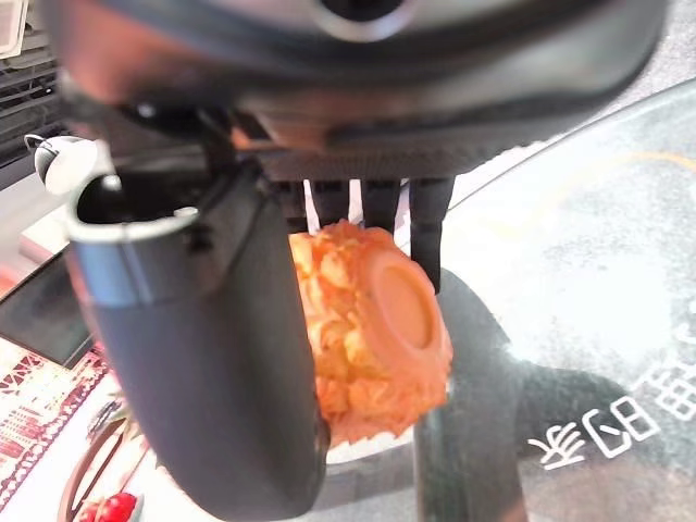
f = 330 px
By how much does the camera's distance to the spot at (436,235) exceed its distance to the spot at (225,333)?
8.1 cm
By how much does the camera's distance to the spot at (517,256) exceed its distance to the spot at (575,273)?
4.7 cm
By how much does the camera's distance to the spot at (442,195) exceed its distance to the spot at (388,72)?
6.7 cm
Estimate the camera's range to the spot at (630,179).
19.5 cm
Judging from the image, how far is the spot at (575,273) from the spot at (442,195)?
12.6 cm
